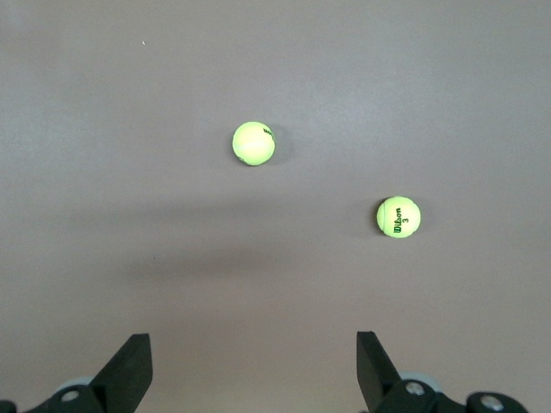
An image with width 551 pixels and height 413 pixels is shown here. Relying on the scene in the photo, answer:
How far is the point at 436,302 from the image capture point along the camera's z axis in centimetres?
62.9

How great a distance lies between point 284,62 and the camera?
570mm

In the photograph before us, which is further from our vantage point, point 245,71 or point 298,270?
point 298,270

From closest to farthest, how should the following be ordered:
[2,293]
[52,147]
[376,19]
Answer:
[376,19] → [52,147] → [2,293]

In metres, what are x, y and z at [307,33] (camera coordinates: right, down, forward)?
(0.051, -0.278, 0.562)

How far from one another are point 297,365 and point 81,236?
46.5 cm

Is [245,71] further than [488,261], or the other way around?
[488,261]

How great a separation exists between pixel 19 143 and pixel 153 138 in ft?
0.777

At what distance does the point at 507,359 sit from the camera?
64.3cm

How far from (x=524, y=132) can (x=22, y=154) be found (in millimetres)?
857

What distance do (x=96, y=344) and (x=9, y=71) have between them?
50.6 centimetres

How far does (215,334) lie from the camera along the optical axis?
2.139 ft

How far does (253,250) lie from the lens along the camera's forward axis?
0.623 m

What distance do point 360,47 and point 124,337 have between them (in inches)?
26.26

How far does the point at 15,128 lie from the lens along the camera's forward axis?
0.599 meters

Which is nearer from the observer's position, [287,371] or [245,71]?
[245,71]

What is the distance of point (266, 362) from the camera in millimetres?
658

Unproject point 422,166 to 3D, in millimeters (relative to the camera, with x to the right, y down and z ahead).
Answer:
(250, -68, 591)

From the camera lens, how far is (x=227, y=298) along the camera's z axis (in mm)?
640

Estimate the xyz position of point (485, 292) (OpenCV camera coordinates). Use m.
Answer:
(0.381, 0.156, 0.624)

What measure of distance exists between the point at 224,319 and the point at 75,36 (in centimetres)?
54.8

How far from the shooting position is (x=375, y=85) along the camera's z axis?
1.875 ft

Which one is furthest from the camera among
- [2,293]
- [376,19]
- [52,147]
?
[2,293]
